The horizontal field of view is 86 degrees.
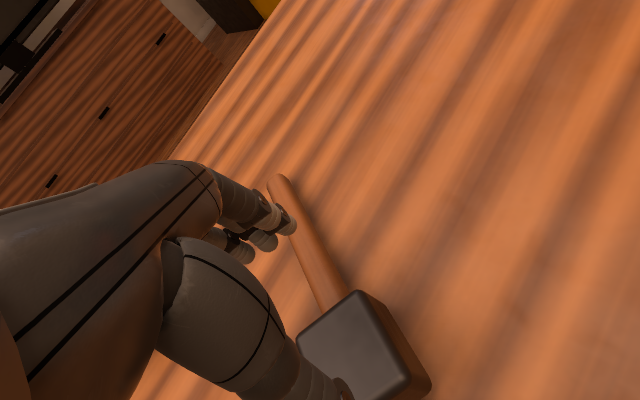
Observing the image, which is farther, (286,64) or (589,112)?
(286,64)

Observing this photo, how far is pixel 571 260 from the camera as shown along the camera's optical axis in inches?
7.29

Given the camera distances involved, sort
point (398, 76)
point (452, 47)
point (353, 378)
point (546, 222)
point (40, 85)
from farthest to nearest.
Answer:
point (40, 85), point (398, 76), point (452, 47), point (546, 222), point (353, 378)

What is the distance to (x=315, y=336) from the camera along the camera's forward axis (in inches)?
8.01

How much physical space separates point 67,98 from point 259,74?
2.302m

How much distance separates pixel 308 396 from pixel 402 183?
0.202 m

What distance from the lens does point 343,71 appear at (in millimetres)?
392

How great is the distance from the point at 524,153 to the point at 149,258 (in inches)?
9.32

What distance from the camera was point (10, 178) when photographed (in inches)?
83.08

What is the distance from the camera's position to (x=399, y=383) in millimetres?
167

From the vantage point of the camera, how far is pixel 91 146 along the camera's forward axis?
2.343 meters

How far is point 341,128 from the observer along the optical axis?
346 millimetres

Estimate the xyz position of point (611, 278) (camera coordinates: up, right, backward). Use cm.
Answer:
(-3.9, 14.5, -17.2)

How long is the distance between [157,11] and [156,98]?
1.907 ft

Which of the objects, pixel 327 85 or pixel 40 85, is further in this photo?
pixel 40 85

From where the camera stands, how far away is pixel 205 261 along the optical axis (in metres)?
0.075

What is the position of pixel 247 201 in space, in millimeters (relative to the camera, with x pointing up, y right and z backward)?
(-1, -29, -137)

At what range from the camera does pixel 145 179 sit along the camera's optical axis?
87 millimetres

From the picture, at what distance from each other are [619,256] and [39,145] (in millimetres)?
2773

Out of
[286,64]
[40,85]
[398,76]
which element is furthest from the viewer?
[40,85]

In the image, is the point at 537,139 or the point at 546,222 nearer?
the point at 546,222

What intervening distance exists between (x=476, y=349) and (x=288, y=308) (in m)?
0.140

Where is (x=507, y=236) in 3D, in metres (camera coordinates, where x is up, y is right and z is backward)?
(-0.022, 0.113, -0.209)
